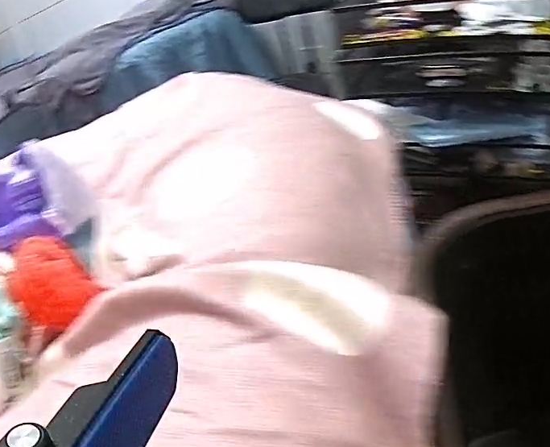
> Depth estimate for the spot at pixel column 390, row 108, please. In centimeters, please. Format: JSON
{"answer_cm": 84.9}
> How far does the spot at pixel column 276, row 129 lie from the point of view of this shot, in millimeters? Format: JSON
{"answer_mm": 390}
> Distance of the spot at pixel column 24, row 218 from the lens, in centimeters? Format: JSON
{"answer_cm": 35.0}
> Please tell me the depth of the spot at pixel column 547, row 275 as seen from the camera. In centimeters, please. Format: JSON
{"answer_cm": 33.7}
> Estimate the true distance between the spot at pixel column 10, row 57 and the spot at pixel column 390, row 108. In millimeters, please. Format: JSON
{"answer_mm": 2311}
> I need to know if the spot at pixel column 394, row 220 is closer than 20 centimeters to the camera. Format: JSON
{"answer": false}
